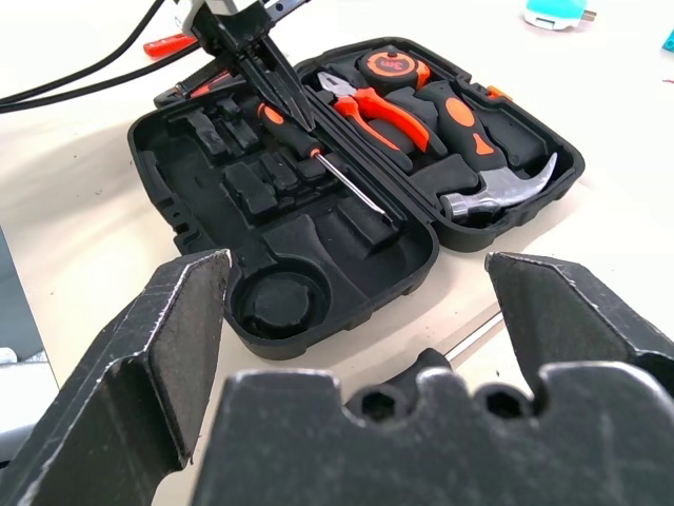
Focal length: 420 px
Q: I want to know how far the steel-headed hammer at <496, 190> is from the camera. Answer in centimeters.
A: Approx. 29.8 cm.
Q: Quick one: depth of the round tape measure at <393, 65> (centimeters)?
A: Approx. 39.2 cm.
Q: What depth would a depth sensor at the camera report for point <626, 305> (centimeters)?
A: Approx. 6.7 cm.
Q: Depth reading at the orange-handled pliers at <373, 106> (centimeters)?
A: Approx. 35.3 cm.
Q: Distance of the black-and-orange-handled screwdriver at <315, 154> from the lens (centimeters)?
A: Approx. 31.6 cm.
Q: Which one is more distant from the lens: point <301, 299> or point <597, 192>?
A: Point <597, 192>.
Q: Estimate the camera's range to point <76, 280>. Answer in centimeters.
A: Approx. 27.6 cm.
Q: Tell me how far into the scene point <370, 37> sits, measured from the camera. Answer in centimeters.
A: Approx. 48.5 cm.
